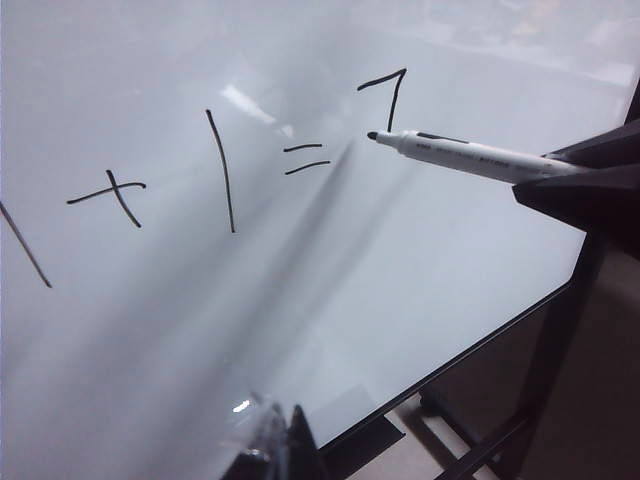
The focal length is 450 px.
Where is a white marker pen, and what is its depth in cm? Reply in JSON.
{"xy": [505, 165], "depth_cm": 22.2}
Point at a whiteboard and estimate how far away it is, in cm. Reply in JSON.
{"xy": [370, 264], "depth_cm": 34.5}
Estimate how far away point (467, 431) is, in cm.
104.2
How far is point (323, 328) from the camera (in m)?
0.350
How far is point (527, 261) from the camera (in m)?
0.493
